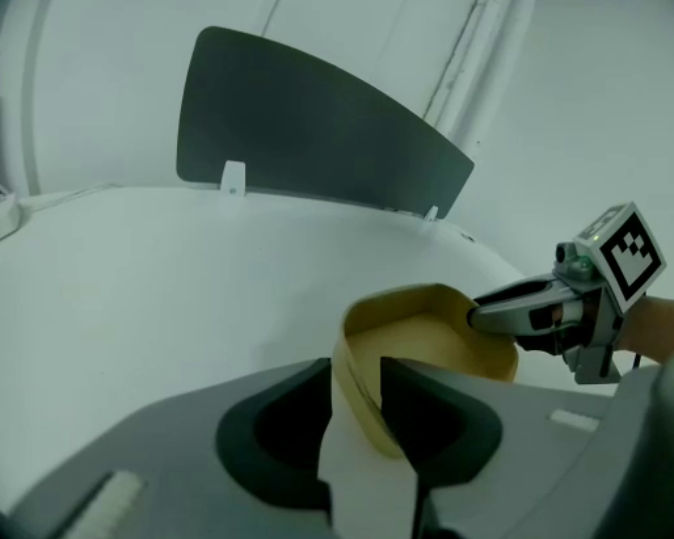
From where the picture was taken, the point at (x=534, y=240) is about 0.55 m away.
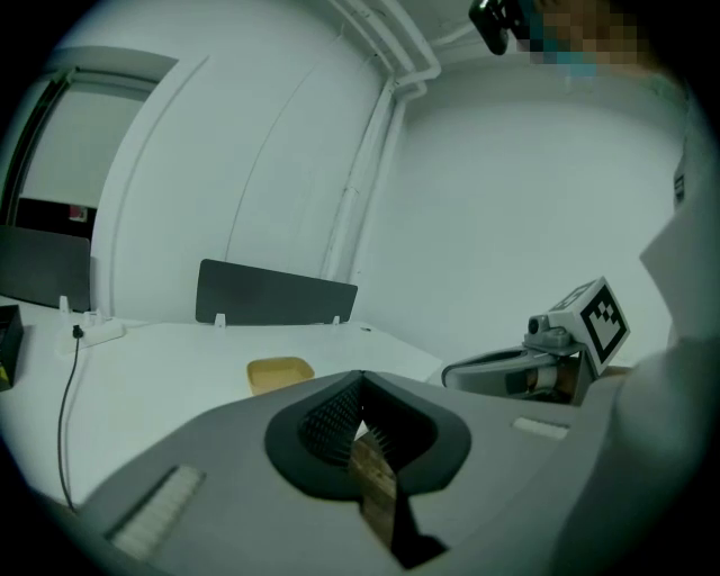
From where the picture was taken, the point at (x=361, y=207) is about 1.08 m away.
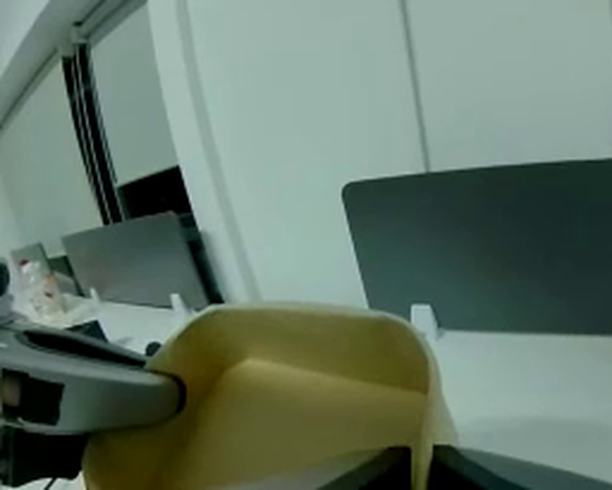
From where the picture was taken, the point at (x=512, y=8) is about 0.41 m away.
